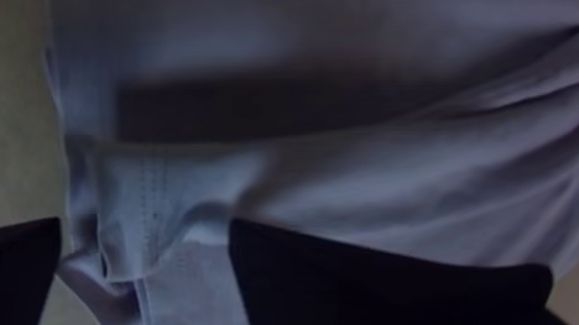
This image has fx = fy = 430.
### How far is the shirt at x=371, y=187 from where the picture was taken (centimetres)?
16.6cm or so.

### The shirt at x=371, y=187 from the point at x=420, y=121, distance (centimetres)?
About 3.7cm apart.

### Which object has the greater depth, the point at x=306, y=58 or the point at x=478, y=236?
Looks like the point at x=478, y=236.

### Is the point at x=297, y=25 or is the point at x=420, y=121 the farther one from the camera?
The point at x=420, y=121 is farther.

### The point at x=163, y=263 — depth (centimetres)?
Somewhere near 13.7cm.

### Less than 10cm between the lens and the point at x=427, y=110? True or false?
false

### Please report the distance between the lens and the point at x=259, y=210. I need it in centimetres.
About 14.7cm from the camera.

